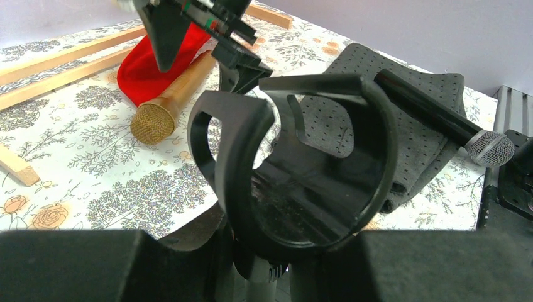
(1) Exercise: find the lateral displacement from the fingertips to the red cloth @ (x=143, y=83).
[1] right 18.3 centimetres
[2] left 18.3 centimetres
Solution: 2
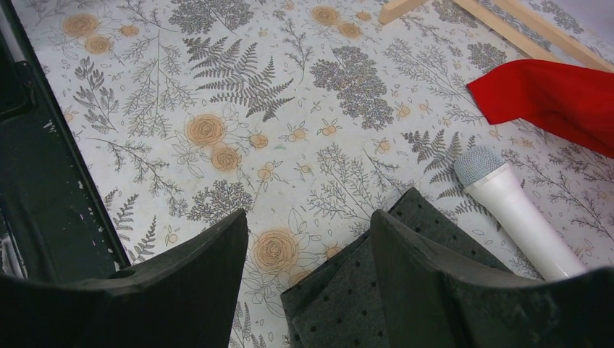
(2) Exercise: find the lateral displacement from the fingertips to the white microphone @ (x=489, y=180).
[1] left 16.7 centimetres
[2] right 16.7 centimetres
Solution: 2
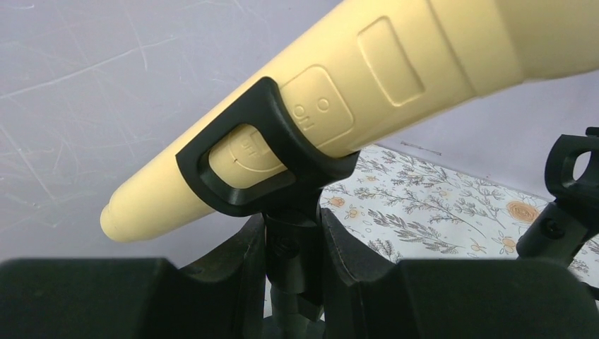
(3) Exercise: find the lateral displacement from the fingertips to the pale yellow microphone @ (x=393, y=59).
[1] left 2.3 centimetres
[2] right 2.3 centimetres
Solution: 2
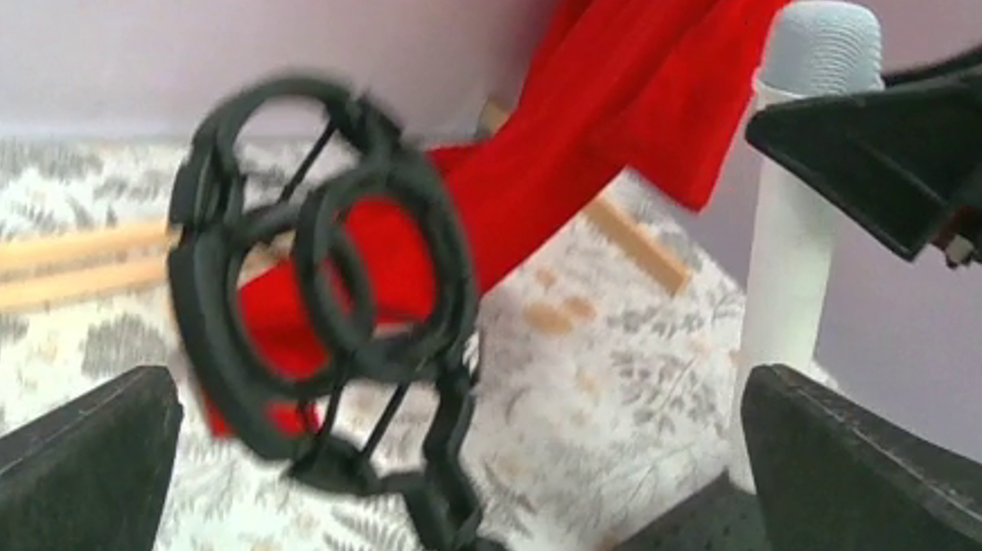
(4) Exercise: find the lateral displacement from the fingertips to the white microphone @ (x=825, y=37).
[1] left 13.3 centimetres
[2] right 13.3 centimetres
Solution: 2
